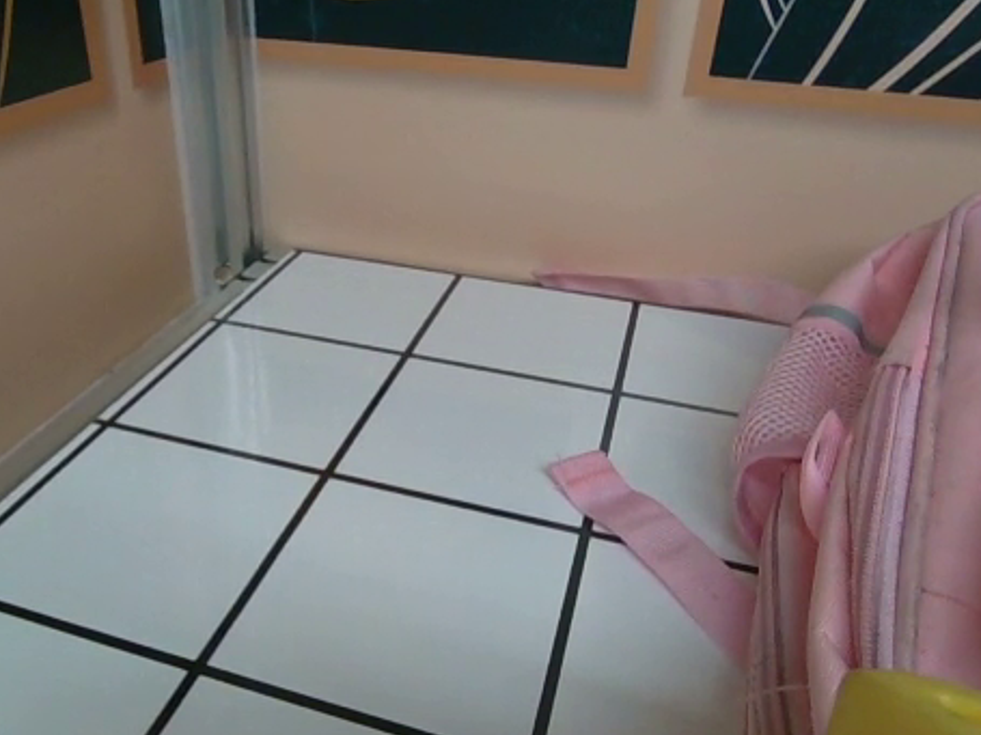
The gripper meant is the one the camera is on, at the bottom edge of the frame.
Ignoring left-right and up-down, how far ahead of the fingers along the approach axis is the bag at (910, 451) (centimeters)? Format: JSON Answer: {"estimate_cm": 11.9}
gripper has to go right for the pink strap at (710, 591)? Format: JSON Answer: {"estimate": true}
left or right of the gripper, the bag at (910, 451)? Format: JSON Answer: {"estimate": "right"}
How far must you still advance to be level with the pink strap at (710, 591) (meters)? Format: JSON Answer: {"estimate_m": 0.153}
